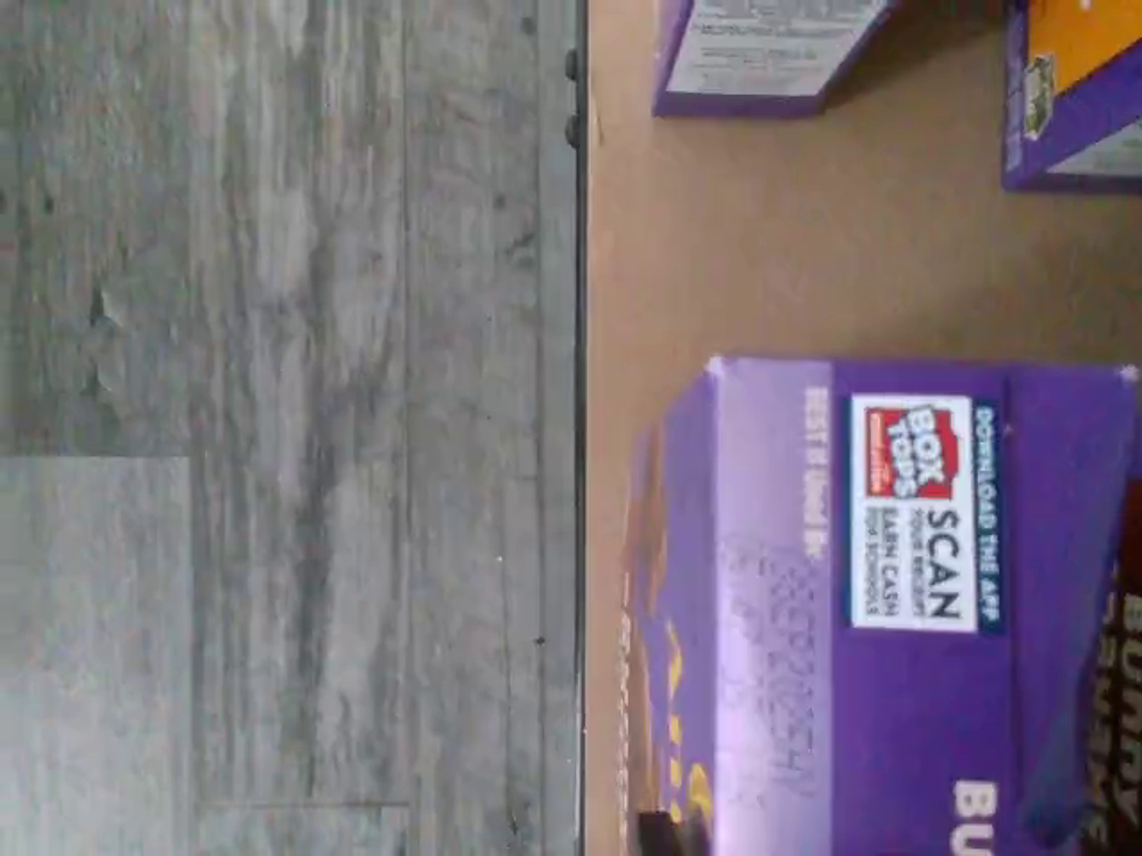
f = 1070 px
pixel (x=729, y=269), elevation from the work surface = 0.0 cm
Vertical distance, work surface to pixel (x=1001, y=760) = 20.4 cm
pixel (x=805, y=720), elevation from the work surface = 20.1 cm
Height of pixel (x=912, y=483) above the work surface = 20.2 cm
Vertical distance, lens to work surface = 31.9 cm
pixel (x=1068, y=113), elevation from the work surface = 4.2 cm
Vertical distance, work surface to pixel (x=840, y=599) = 20.1 cm
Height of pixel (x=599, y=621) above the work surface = 0.0 cm
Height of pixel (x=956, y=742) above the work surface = 20.4 cm
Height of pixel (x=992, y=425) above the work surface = 20.2 cm
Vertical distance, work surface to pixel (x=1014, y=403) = 20.2 cm
